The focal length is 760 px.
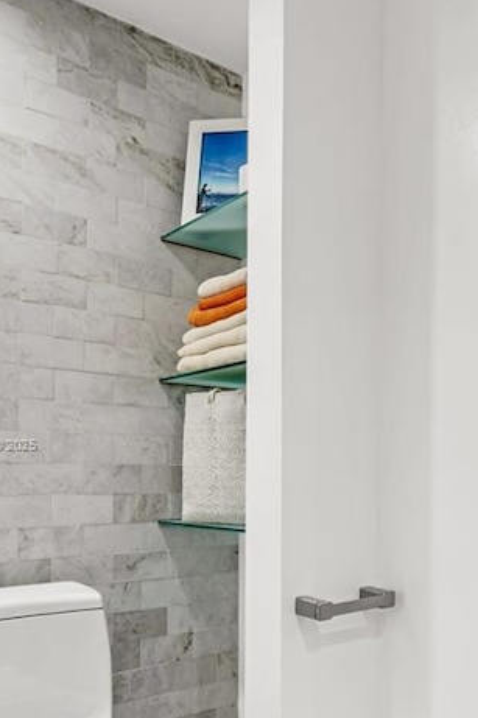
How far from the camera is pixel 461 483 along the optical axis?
63.1 inches

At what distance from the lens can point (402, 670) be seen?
1.68 m

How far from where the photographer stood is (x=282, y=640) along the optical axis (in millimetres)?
1608

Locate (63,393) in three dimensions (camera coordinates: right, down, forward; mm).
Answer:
(-452, 98, 2061)

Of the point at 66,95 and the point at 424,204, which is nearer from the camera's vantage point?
the point at 424,204

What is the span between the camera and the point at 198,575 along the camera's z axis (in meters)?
2.23

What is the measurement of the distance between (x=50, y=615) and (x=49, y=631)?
36 millimetres

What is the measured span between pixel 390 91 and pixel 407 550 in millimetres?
1122

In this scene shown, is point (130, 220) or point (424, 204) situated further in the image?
point (130, 220)

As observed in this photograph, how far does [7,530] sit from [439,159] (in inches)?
54.0

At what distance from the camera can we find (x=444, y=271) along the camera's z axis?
1705 millimetres

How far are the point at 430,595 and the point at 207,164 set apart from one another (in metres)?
1.37

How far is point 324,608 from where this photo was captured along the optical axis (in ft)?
5.20

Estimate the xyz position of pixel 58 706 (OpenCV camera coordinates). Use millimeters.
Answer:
(-420, 814, 1760)

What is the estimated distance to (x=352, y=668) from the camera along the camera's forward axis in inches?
67.3

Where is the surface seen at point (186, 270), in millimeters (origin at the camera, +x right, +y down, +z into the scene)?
(-148, -253, 2331)

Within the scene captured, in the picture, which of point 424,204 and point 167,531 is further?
point 167,531

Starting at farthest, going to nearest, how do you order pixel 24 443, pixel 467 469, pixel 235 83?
1. pixel 235 83
2. pixel 24 443
3. pixel 467 469

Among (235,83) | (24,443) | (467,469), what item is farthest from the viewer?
(235,83)

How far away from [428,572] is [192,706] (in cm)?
92

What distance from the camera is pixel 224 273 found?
7.95ft

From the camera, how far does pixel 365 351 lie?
1828 millimetres

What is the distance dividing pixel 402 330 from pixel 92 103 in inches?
42.3
